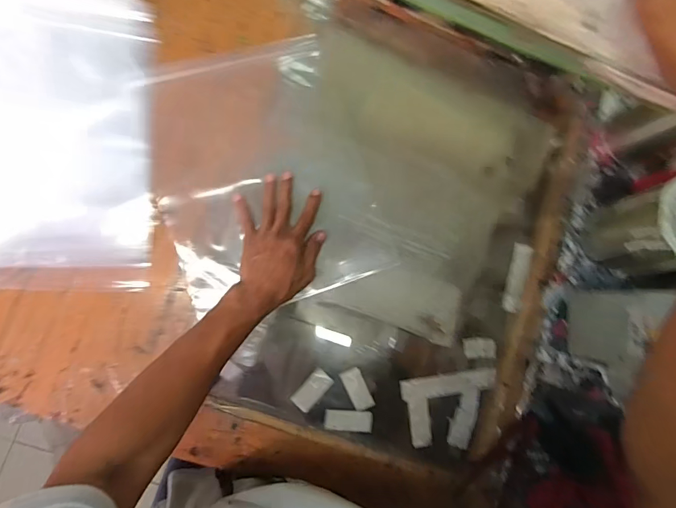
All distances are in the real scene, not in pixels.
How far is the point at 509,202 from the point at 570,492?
41.9 centimetres

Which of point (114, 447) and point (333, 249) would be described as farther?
point (333, 249)

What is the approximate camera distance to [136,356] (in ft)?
1.715

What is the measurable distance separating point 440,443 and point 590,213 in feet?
1.331

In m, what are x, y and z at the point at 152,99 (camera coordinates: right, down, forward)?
(-0.246, -0.206, 0.549)

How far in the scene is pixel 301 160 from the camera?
0.594 metres

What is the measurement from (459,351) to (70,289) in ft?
1.719

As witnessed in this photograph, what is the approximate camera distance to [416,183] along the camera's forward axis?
0.611 metres

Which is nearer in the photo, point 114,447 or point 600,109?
point 114,447

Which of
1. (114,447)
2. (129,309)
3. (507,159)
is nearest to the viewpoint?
(114,447)

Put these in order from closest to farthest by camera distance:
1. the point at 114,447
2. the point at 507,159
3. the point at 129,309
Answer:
1. the point at 114,447
2. the point at 129,309
3. the point at 507,159

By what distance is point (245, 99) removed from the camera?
1.894 feet

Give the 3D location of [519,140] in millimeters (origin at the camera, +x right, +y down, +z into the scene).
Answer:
(275, -172, 625)

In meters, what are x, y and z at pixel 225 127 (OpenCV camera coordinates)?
(-0.157, -0.176, 0.574)

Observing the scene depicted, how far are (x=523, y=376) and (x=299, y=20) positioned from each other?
0.617m

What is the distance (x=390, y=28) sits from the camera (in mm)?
618

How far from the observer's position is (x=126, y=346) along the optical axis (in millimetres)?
521

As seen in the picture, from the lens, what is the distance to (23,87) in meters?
0.527

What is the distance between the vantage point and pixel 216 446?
1.741 ft

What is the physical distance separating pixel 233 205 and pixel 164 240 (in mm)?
101

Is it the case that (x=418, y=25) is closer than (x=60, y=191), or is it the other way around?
(x=60, y=191)

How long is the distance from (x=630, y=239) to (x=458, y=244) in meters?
0.213

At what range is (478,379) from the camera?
58.8 cm
